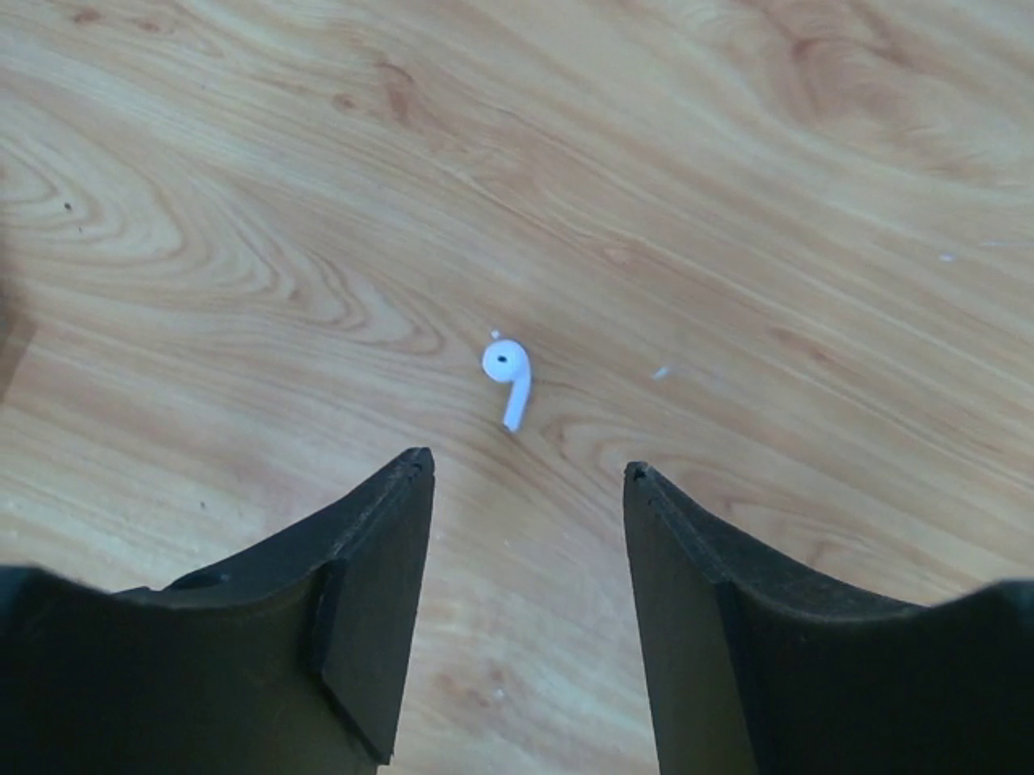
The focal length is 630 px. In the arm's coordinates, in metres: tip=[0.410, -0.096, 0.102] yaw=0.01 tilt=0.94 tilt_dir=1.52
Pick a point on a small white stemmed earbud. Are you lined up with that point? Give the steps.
Small white stemmed earbud: at (504, 362)
Where the gripper would land if it went straight down: (507, 458)
Error right in the picture ≈ -0.003 m
Error up in the picture ≈ 0.035 m
Picture right, in the arm's axes = (cos(yaw), sin(yaw)) = (cos(0.01), sin(0.01)) = (1.000, 0.010)
Picture up, in the arm's axes = (-sin(yaw), cos(yaw)) = (-0.010, 1.000)
Move = error right × picture right + error up × picture up = -0.003 × (1.000, 0.010) + 0.035 × (-0.010, 1.000) = (-0.003, 0.035) m
New position = tip + move = (0.410, -0.096) + (-0.003, 0.035) = (0.407, -0.061) m
Distance to move = √((-0.003)² + 0.035²) = 0.035 m
Lined up (within 0.02 m)? 0.035 ≥ 0.02, so no
